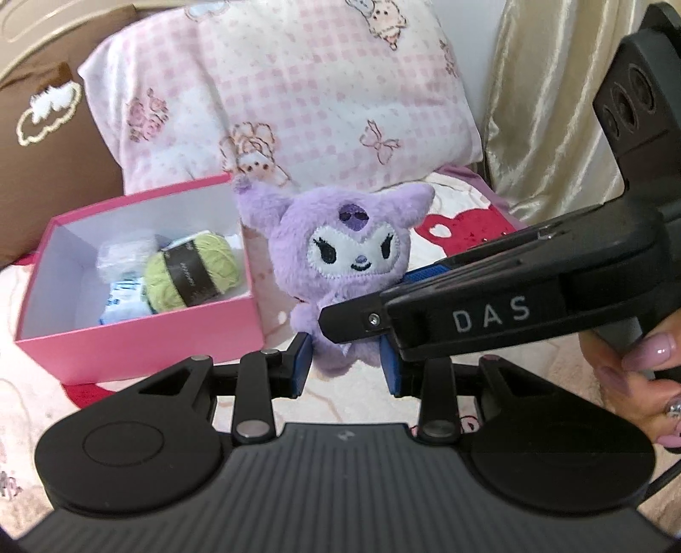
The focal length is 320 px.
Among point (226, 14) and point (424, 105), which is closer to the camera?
point (226, 14)

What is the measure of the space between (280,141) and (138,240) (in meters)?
0.257

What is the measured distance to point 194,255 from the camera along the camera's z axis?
332mm

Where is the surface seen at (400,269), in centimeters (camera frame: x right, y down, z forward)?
(2.9, 0.3, 16.4)

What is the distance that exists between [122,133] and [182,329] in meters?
0.322

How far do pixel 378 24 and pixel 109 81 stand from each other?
1.484 ft

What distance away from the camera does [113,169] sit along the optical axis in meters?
0.401

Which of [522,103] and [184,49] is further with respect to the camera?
[522,103]

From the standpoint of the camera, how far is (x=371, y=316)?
0.127m

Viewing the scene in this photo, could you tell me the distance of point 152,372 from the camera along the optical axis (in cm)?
29.5

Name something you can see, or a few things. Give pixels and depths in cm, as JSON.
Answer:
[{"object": "fluffy purple plush doll", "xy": [344, 255], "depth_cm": 14.9}, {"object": "open pink cardboard box", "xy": [141, 336], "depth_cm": 24.5}]

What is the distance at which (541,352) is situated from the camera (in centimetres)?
34.5

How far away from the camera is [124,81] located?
1.053 feet

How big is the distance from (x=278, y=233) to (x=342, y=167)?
1.222ft

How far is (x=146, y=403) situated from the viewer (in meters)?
0.062

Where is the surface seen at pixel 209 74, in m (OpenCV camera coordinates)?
(-0.199, -0.279, 0.376)

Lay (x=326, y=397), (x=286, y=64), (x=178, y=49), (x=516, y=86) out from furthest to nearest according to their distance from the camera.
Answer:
(x=516, y=86) > (x=286, y=64) > (x=178, y=49) > (x=326, y=397)

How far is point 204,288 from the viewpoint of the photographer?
0.340 metres
